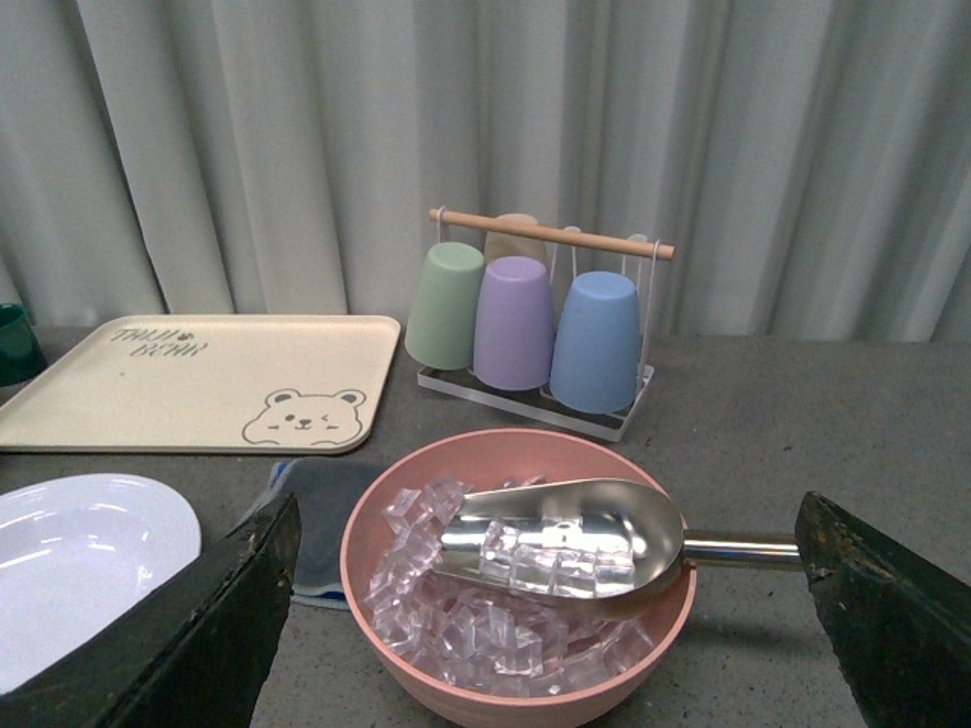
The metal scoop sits 27.4cm from the gripper's fingertips.
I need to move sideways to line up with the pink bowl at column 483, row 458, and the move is 1.1cm left.
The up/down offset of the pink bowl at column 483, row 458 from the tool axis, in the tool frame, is 20.0cm down.
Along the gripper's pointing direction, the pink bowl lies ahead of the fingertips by 26.6cm.
